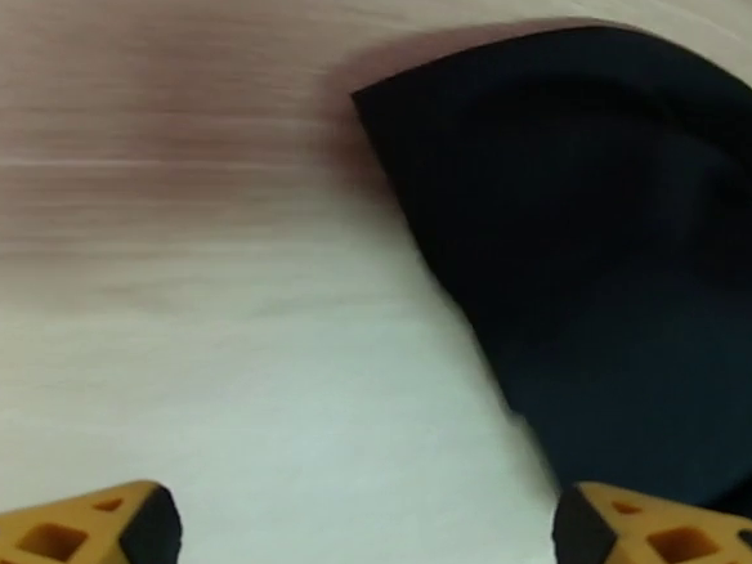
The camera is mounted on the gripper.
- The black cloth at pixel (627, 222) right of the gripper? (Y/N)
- Y
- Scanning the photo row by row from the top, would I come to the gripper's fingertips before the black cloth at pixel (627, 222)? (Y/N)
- N
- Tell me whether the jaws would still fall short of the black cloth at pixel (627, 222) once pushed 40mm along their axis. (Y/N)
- Y
